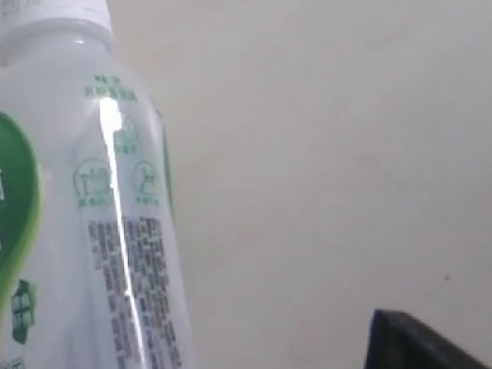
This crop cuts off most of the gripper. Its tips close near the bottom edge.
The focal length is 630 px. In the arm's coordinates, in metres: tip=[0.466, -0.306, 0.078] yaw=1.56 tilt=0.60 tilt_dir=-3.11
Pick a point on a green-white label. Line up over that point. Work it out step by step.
Green-white label: at (93, 267)
Spot straight below the gripper: (164, 350)
Gap right in the picture ≈ -0.019 m
Gap up in the picture ≈ 0.021 m
Picture right, in the arm's axes = (cos(yaw), sin(yaw)) = (cos(1.56), sin(1.56)) = (0.011, 1.000)
Picture up, in the arm's axes = (-sin(yaw), cos(yaw)) = (-1.000, 0.011)
Move = gap right × picture right + gap up × picture up = -0.019 × (0.011, 1.000) + 0.021 × (-1.000, 0.011) = (-0.021, -0.019) m
New position = tip + move = (0.466, -0.306) + (-0.021, -0.019) = (0.445, -0.325) m
Distance to move = √((-0.021)² + (-0.019)²) = 0.028 m
Already lined up (within 0.02 m)? 0.028 ≥ 0.02, so no
